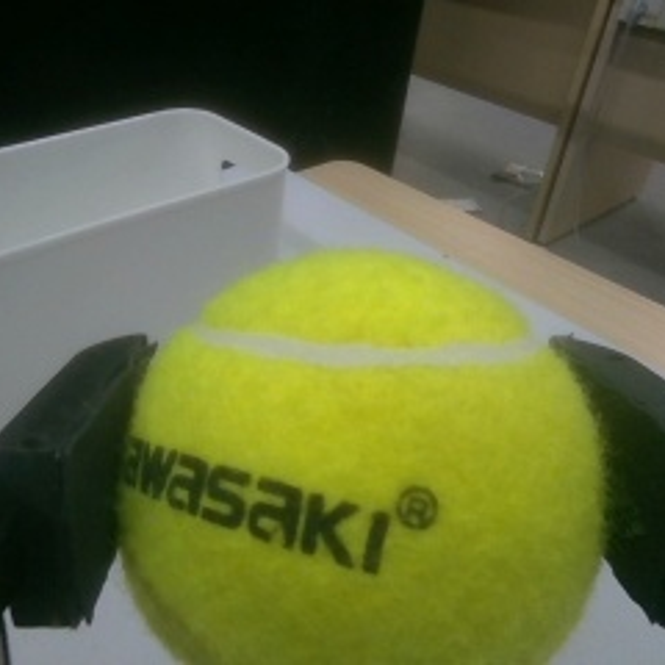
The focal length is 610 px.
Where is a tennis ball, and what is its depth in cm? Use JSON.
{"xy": [361, 491], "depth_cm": 6.4}
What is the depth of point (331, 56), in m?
1.327
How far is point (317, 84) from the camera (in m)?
1.388
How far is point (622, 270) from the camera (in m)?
1.684
